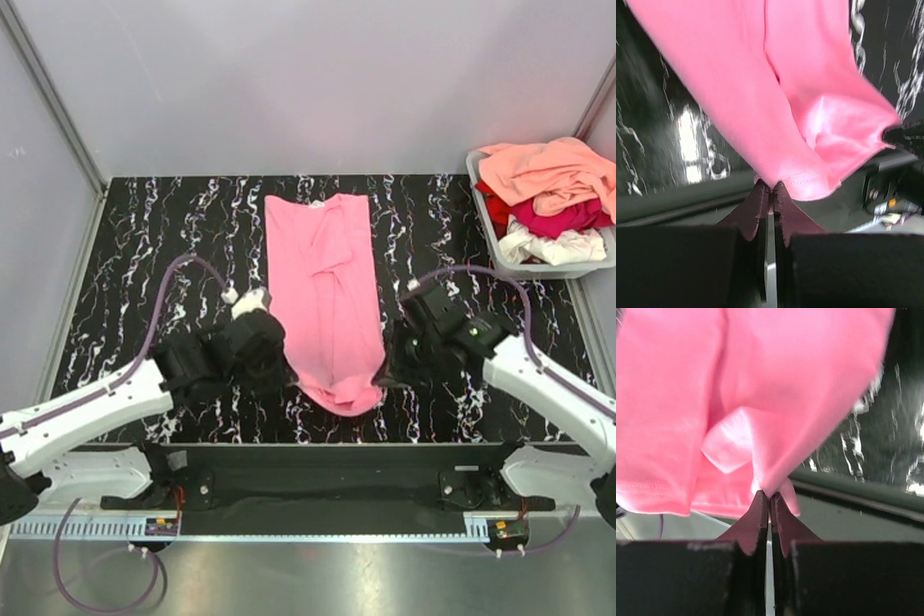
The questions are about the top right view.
farther from lens, the point at x=649, y=135 or the point at x=687, y=213: The point at x=687, y=213
lens-to-point at x=648, y=117 distance: 24 centimeters
lens-to-point at x=745, y=193 distance: 32 centimeters
